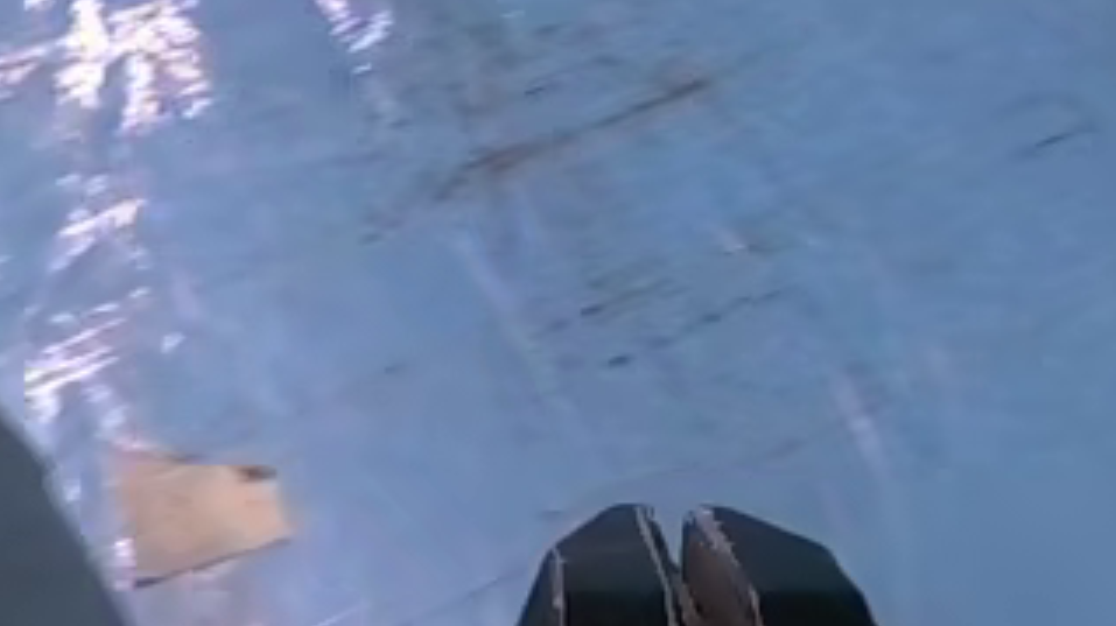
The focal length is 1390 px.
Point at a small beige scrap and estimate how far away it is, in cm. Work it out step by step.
Pixel: (197, 512)
Opposite edges: (124, 517), (277, 482)
Apparent size = sqrt((277 - 124)**2 + (517 - 482)**2) = 157 px
Real size ~ 2.4 cm
Depth = focal length * real size / apparent size = 1390 * 2.4 / 157 = 21.2 cm
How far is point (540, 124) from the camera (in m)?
0.249
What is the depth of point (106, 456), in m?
0.215
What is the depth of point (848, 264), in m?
0.216
